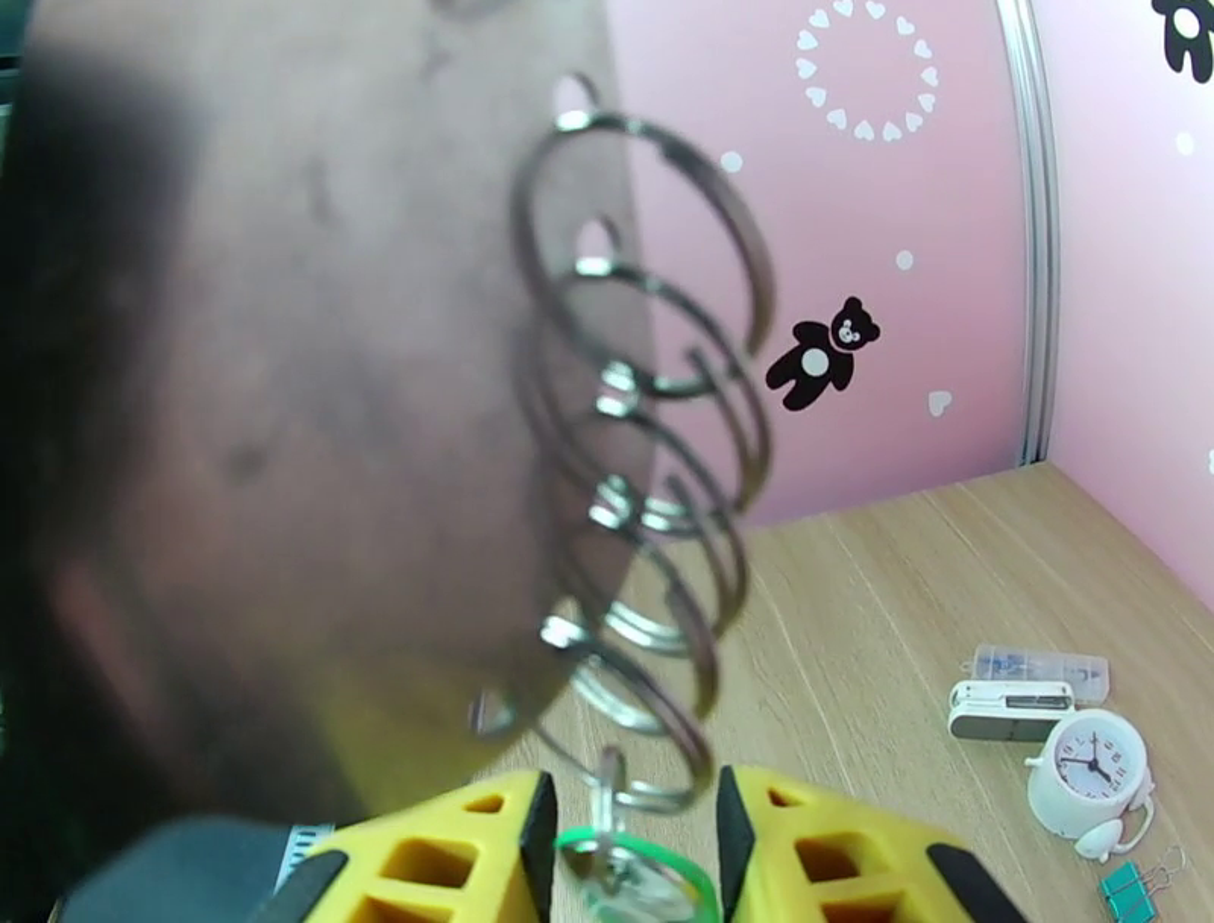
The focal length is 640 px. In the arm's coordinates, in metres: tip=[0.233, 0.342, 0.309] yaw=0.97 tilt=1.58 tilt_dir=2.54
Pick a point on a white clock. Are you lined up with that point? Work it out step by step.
White clock: at (1090, 776)
Going straight down, the gripper lands: below the picture
Error right in the picture ~ 0.271 m
Error up in the picture ~ 0.118 m
Picture right, in the arm's axes = (cos(yaw), sin(yaw)) = (cos(0.97), sin(0.97)) = (0.565, 0.825)
Picture up, in the arm's axes = (-sin(yaw), cos(yaw)) = (-0.825, 0.565)
Move = error right * picture right + error up * picture up = 0.271 * (0.565, 0.825) + 0.118 * (-0.825, 0.565) = (0.056, 0.290) m
Goal = tip + move = (0.233, 0.342) + (0.056, 0.290) = (0.289, 0.632) m
Length of the move = sqrt(0.056**2 + 0.290**2) = 0.295 m
Lined up (within 0.02 m)? 0.295 >= 0.02, so no
